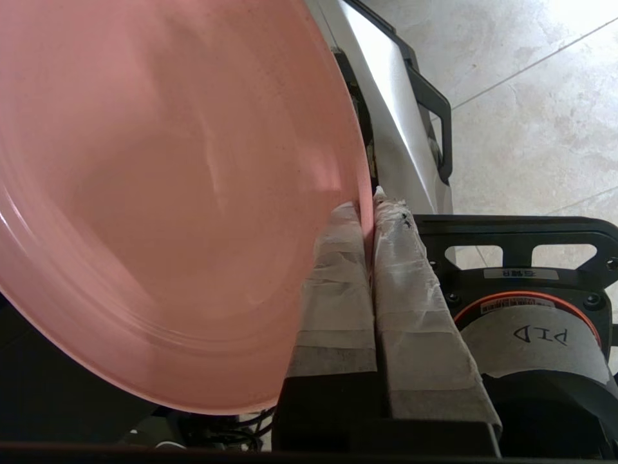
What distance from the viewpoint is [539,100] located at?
80.9 centimetres

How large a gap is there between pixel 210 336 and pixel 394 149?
1.838 feet

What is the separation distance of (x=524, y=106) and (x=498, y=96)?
0.183ft

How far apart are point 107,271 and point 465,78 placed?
0.826 metres

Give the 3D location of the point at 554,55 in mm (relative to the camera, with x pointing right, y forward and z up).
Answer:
(473, 765, 339)

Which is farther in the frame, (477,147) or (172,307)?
(477,147)

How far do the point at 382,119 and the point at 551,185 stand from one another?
45.7 centimetres

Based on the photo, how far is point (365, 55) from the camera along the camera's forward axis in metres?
0.639

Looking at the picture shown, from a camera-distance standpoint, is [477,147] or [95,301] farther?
[477,147]

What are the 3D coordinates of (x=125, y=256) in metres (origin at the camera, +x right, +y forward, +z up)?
(-0.092, 0.215, -0.012)

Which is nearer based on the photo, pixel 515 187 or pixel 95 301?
pixel 95 301

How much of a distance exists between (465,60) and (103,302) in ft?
2.728

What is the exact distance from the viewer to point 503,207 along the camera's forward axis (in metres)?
0.939

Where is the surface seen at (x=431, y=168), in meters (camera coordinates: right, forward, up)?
(0.218, 0.723, 0.112)

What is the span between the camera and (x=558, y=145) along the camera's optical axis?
32.97 inches

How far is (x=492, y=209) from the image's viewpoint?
3.117ft

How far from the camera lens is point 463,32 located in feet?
2.616

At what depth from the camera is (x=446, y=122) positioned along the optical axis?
71.3 centimetres

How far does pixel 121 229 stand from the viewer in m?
0.212

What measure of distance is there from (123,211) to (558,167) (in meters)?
0.912

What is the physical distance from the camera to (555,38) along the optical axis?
750 mm
